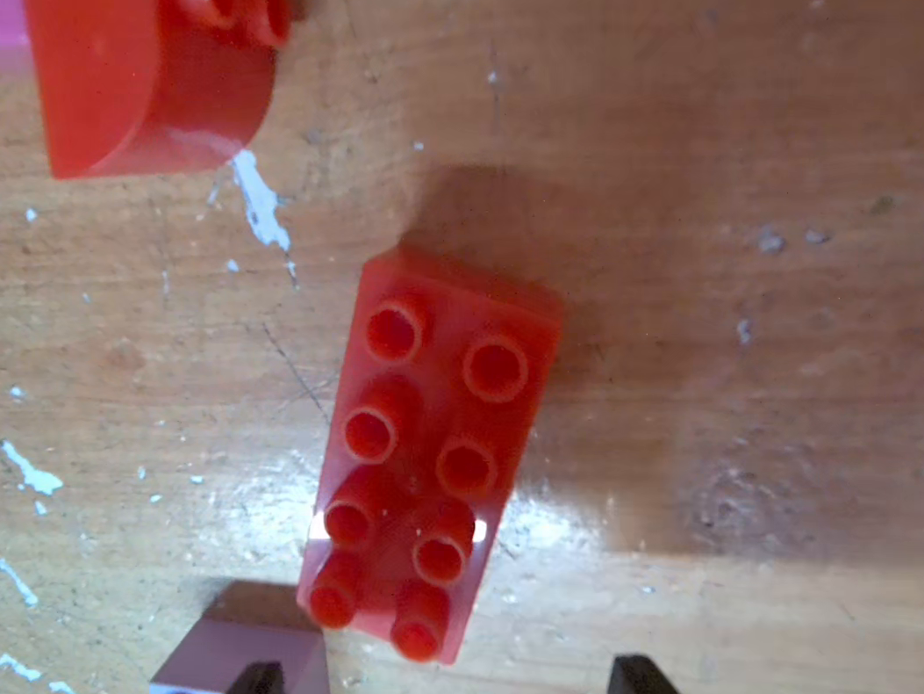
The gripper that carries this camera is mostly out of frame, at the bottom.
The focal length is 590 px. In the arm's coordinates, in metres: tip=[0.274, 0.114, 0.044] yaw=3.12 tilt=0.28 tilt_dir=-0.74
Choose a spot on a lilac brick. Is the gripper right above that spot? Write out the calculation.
Lilac brick: at (253, 645)
Going straight down, the gripper lands at: (463, 647)
Error right in the picture ≈ -0.051 m
Error up in the picture ≈ -0.021 m
Picture right, in the arm's axes = (cos(yaw), sin(yaw)) = (cos(3.12), sin(3.12)) = (-1.000, 0.022)
Picture up, in the arm's axes = (-sin(yaw), cos(yaw)) = (-0.022, -1.000)
Move = error right · picture right + error up · picture up = -0.051 · (-1.000, 0.022) + (-0.021) · (-0.022, -1.000) = (0.051, 0.020) m
New position = tip + move = (0.274, 0.114) + (0.051, 0.020) = (0.325, 0.134) m
Distance to move = √(0.051² + 0.020²) = 0.055 m
Lined up (within 0.02 m)? 0.055 ≥ 0.02, so no
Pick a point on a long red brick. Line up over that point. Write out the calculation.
Long red brick: at (433, 444)
Going straight down, the gripper lands at: (463, 647)
Error right in the picture ≈ -0.005 m
Error up in the picture ≈ 0.036 m
Picture right, in the arm's axes = (cos(yaw), sin(yaw)) = (cos(3.12), sin(3.12)) = (-1.000, 0.022)
Picture up, in the arm's axes = (-sin(yaw), cos(yaw)) = (-0.022, -1.000)
Move = error right · picture right + error up · picture up = -0.005 · (-1.000, 0.022) + 0.036 · (-0.022, -1.000) = (0.004, -0.036) m
New position = tip + move = (0.274, 0.114) + (0.004, -0.036) = (0.278, 0.078) m
Distance to move = √(0.004² + (-0.036)²) = 0.036 m
Lined up before the move (within 0.02 m)? 0.036 ≥ 0.02, so no
